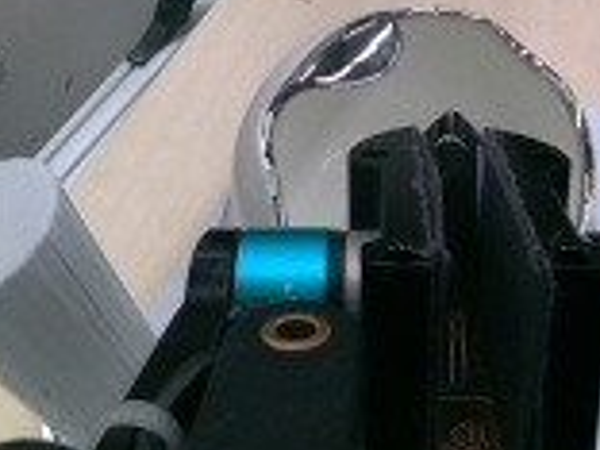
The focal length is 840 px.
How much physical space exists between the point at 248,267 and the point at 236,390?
0.02m

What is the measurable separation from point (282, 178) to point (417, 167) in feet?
0.59

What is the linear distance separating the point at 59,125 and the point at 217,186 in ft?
2.93

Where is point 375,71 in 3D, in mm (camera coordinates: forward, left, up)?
(281, -26, 53)

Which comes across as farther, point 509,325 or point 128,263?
point 128,263

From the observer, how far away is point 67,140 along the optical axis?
123.8 cm

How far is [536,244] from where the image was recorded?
8.3 centimetres

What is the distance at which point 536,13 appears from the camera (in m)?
0.47

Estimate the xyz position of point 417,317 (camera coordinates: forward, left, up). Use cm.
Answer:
(8.1, -1.2, -0.9)

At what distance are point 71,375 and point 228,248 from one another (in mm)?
30

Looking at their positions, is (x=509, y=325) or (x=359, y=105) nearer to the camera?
(x=509, y=325)

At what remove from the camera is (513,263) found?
0.09 meters

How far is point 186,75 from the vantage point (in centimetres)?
46.7

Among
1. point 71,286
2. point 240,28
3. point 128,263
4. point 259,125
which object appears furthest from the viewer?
point 240,28

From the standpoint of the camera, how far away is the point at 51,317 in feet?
0.31

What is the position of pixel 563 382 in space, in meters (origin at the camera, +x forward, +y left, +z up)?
(0.082, -0.026, -0.016)

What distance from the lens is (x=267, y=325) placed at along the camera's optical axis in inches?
2.94

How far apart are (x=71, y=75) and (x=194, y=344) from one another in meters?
1.29

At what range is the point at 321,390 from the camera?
66 mm

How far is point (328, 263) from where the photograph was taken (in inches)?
3.36

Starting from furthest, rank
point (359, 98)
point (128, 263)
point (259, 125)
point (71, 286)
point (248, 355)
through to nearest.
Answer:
point (128, 263), point (359, 98), point (259, 125), point (71, 286), point (248, 355)

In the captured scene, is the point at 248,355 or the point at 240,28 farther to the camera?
the point at 240,28

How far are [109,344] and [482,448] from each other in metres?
0.04
